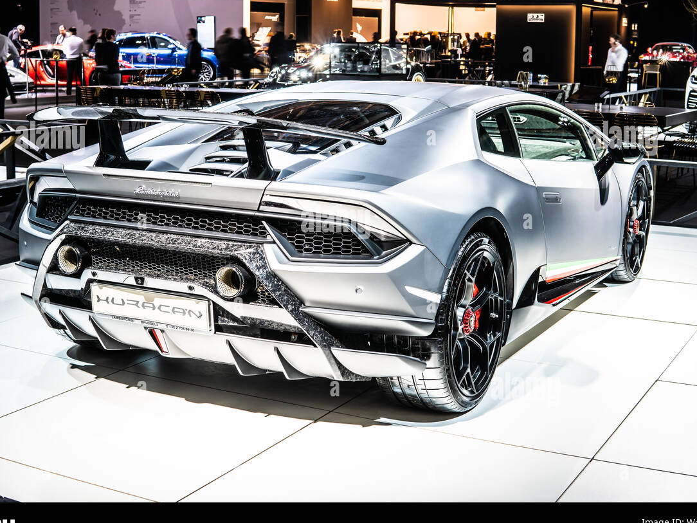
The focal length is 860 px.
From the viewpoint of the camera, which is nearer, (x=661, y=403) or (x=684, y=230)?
(x=661, y=403)

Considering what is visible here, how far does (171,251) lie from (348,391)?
1115mm

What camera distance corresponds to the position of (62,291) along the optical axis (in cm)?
373

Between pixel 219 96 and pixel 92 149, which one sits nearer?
pixel 92 149

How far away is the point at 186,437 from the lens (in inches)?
138

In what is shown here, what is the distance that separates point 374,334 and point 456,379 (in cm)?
53

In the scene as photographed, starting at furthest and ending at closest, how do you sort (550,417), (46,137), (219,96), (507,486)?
(219,96)
(46,137)
(550,417)
(507,486)

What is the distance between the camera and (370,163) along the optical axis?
3.42 meters

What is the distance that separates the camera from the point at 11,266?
6.39 m

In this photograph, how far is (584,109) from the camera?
1125 centimetres

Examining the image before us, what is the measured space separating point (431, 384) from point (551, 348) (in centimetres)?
137

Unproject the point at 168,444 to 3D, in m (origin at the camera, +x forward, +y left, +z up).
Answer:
(3.43, 0.72, -0.73)

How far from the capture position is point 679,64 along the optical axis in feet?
89.9

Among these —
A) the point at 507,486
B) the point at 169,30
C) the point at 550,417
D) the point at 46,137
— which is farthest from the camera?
the point at 169,30

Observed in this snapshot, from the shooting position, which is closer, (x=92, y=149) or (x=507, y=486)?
(x=507, y=486)

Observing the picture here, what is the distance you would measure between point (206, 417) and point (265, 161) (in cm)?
115

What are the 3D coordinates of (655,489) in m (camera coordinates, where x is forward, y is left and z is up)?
(3.10, -1.10, -0.82)

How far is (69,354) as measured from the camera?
446 cm

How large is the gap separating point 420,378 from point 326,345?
48 cm

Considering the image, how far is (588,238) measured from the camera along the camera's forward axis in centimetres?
474

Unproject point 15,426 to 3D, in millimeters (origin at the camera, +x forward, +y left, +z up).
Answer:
(3583, 1396, -692)

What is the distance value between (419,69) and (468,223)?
14.4 m

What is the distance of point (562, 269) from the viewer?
4471 millimetres
